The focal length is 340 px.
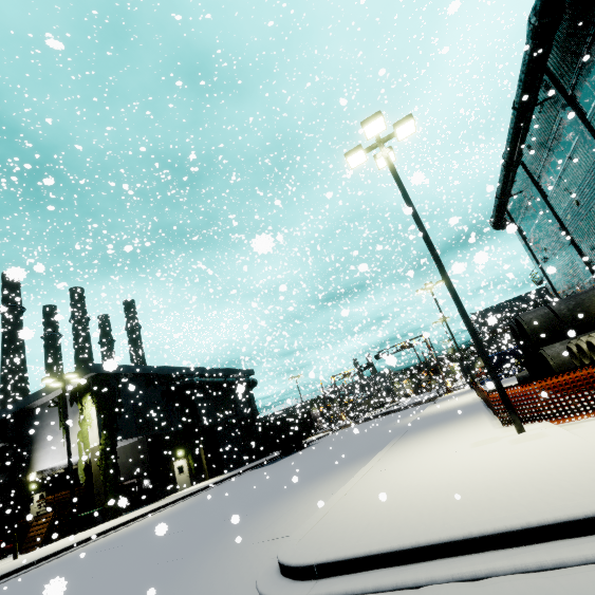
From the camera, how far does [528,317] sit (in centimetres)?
1517

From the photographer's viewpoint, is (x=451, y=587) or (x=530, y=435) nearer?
(x=451, y=587)

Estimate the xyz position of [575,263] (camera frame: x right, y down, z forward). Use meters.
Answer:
(19.10, -2.27, 23.05)

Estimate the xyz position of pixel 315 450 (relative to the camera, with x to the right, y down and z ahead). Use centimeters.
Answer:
(152, 1276, 2745)

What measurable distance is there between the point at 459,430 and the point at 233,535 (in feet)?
27.1

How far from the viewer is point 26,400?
27079 mm

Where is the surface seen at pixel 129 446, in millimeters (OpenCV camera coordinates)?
(-14074, 12572, 28040)

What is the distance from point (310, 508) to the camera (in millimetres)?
8782

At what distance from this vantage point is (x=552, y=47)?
1497cm

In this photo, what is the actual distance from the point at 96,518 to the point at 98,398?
773 centimetres

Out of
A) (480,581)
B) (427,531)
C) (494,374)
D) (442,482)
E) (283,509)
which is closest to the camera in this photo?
(480,581)

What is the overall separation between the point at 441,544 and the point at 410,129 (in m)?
11.6

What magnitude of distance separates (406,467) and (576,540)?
18.4 feet

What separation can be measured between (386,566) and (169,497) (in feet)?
87.2

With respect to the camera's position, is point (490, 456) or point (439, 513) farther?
point (490, 456)

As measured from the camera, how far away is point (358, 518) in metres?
5.79

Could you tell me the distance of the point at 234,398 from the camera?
39.6m

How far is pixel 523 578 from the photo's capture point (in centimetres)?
318

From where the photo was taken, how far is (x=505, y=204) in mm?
27570

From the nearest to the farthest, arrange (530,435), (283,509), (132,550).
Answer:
(530,435), (283,509), (132,550)

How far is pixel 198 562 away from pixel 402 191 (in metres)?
11.4

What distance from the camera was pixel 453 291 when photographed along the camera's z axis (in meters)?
9.65

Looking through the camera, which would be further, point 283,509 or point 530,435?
point 283,509
